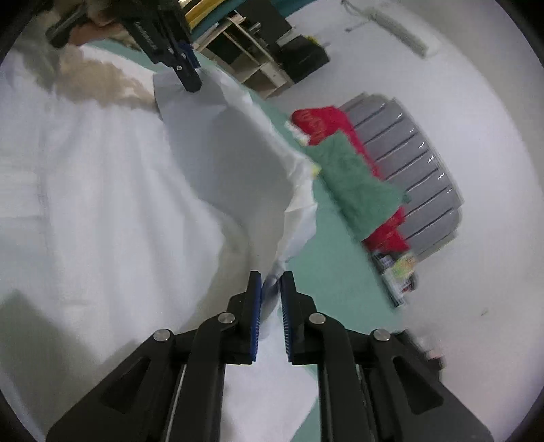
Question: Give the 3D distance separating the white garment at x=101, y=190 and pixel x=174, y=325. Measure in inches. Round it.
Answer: Roughly 4 inches.

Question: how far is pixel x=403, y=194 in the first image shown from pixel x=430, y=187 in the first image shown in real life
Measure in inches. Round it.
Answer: Roughly 28 inches.

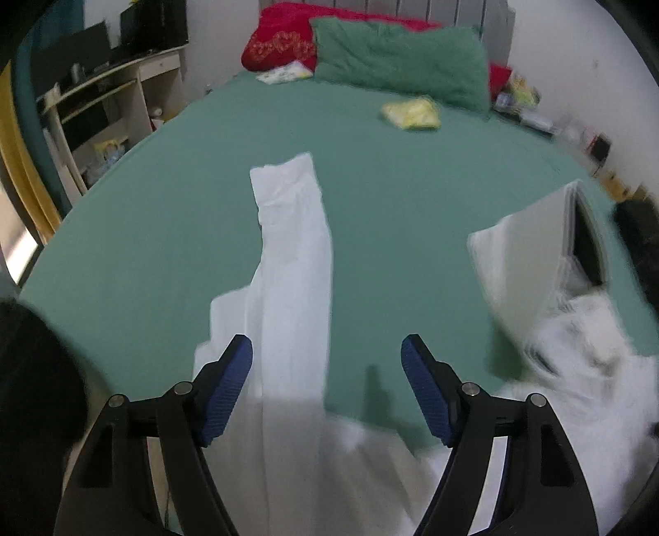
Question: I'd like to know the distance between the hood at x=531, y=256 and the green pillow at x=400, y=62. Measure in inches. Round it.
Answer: Roughly 31 inches.

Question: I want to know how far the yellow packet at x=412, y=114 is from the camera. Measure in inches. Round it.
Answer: Roughly 16 inches.

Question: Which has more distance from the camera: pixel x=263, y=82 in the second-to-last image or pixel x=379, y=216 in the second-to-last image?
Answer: Pixel x=263, y=82 in the second-to-last image.

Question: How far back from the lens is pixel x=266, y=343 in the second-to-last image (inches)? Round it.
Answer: Roughly 7 inches.

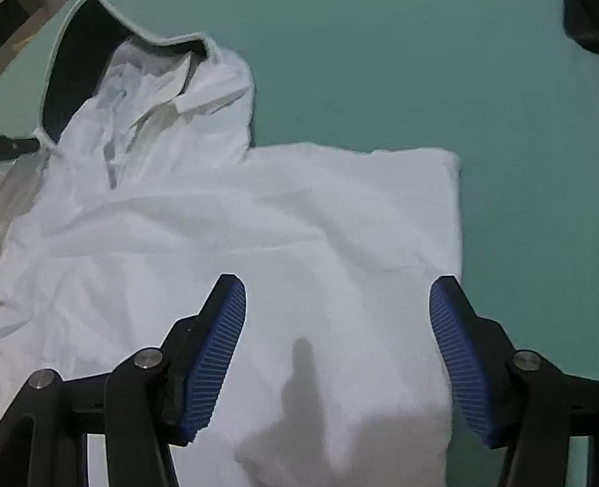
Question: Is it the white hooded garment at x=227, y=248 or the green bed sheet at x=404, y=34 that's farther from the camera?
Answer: The green bed sheet.

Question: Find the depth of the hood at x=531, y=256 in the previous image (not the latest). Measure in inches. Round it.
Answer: Roughly 6 inches.

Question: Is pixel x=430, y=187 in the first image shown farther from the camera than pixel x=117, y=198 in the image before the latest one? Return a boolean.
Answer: True

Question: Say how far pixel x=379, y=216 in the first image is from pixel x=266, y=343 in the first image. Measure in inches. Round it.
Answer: Roughly 35 inches.

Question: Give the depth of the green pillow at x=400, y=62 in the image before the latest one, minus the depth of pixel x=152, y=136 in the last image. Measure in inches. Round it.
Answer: 12 inches.

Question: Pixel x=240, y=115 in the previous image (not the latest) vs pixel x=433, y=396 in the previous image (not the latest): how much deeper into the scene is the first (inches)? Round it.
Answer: Roughly 14 inches.

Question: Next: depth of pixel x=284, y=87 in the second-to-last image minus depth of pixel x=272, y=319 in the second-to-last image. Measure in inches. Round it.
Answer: Roughly 19 inches.

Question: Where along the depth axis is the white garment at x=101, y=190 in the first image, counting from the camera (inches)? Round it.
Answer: Roughly 5 inches.

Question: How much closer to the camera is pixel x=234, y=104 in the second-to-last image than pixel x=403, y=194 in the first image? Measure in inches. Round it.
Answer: 16 inches.

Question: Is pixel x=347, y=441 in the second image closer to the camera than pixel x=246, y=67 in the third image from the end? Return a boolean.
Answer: True

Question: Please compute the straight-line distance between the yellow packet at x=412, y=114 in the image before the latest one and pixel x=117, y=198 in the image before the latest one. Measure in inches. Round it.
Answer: Roughly 21 inches.

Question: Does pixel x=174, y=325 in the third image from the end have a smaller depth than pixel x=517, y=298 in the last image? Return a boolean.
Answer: True

